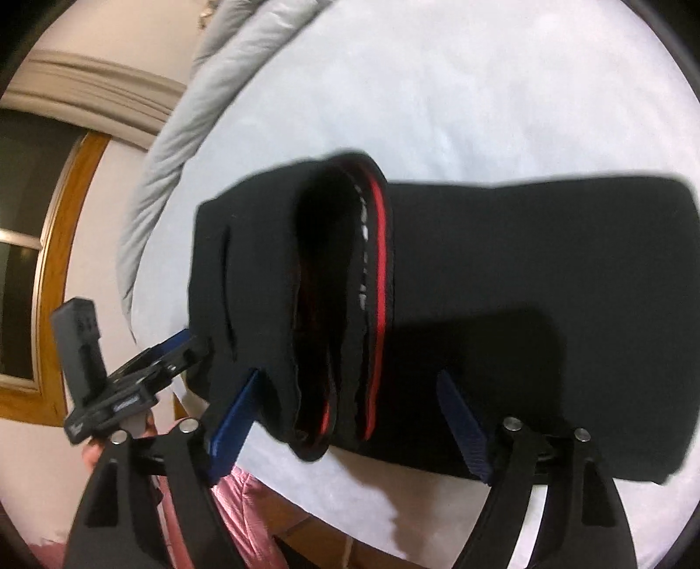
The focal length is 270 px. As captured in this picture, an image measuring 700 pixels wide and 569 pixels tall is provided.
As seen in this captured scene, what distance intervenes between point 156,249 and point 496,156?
24.30 inches

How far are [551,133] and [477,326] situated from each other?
0.471 feet

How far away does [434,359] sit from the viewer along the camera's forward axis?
131mm

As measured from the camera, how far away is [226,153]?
37.7cm

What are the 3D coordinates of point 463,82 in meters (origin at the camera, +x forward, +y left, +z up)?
(0.157, -0.098, 0.179)

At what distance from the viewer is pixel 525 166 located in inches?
5.00

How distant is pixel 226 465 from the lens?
0.215 ft

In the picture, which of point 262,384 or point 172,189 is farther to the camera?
point 172,189

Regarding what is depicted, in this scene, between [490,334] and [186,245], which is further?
[186,245]

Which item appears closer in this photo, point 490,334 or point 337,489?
point 490,334

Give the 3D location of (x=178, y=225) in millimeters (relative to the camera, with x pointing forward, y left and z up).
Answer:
(428, 324, 134)

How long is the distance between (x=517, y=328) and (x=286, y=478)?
0.728 ft

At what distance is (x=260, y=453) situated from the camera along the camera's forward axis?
22.1 cm

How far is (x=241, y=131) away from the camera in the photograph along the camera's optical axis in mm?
370

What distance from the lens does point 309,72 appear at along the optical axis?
11.57 inches

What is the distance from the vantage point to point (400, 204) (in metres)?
0.16

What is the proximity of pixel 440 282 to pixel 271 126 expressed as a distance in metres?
0.32
